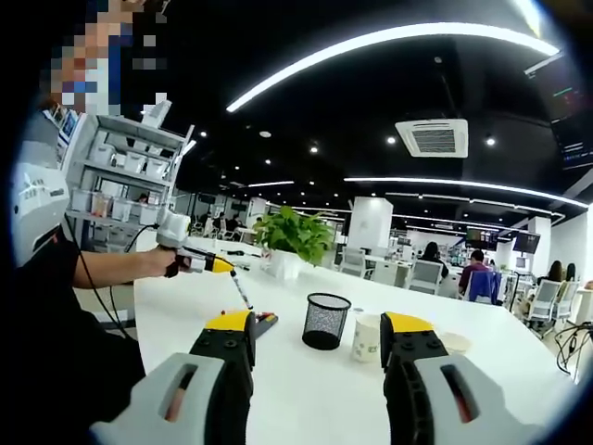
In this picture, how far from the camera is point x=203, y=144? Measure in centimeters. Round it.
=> Approximately 415 centimeters.
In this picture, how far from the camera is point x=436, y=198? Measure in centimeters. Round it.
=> 488 centimeters or so.
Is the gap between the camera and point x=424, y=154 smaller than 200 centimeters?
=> No
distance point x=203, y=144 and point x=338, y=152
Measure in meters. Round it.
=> 3.38 meters
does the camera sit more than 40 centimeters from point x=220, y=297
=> Yes
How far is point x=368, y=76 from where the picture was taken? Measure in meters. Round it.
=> Looks like 1.72 meters.
